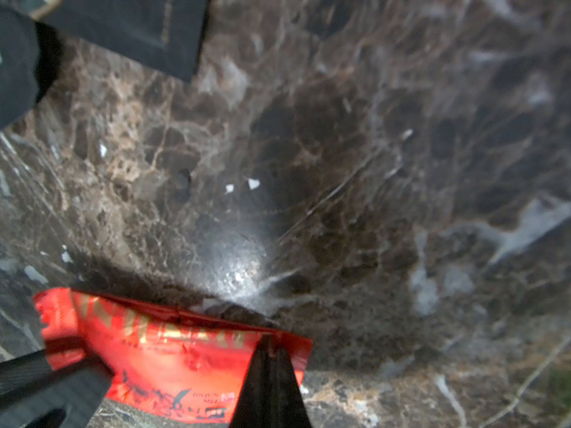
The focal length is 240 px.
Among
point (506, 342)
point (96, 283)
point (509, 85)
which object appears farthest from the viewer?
point (96, 283)

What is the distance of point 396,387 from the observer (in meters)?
0.09

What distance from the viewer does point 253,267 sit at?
0.274ft

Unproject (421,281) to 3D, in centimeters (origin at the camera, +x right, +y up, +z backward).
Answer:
(4.0, -1.9, -7.5)

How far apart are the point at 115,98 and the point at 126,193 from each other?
29mm

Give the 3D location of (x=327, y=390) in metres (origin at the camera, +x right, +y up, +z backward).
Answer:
(0.017, -0.066, -0.097)

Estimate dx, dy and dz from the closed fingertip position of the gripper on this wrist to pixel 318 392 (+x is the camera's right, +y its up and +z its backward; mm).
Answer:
(20, -16, -5)

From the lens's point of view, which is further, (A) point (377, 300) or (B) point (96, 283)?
(B) point (96, 283)

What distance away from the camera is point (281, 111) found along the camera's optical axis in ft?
0.21

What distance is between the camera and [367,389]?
0.306ft

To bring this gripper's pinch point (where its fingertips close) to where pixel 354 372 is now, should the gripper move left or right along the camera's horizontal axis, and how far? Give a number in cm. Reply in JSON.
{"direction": "right", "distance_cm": 3.3}

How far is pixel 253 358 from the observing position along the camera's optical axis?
0.262 feet

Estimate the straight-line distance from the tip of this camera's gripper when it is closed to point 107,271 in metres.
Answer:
0.08

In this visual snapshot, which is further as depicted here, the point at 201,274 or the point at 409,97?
the point at 201,274

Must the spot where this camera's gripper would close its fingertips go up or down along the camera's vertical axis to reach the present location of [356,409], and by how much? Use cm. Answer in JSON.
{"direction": "down", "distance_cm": 2.1}

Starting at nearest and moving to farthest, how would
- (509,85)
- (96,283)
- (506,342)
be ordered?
(509,85) < (506,342) < (96,283)

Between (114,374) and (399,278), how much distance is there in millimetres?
123

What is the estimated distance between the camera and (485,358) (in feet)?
0.26

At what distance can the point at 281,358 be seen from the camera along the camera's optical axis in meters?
0.08

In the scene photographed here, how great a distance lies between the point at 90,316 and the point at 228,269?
2.59 inches

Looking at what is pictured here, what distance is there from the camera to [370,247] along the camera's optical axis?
7.4 cm

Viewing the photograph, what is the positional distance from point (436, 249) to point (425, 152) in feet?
0.09

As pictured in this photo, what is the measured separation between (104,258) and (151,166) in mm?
49

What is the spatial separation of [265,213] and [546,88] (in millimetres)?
69

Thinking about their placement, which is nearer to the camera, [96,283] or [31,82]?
[31,82]

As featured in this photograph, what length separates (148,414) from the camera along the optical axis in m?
0.13

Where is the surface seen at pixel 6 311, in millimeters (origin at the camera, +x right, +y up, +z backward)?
(-159, -52, -122)
